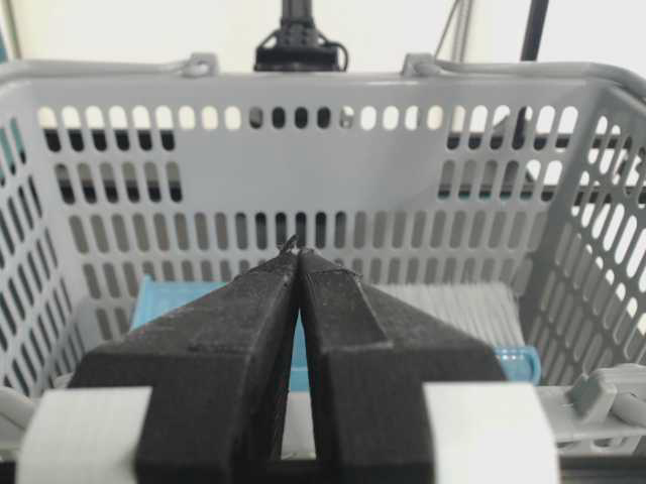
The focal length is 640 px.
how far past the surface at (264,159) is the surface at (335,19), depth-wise ~44.9 cm.
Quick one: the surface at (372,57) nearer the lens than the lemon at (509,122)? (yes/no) No lemon visible.
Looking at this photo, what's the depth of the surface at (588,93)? ~40.2 cm.
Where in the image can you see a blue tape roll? Not found.
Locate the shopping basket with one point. (333,162)
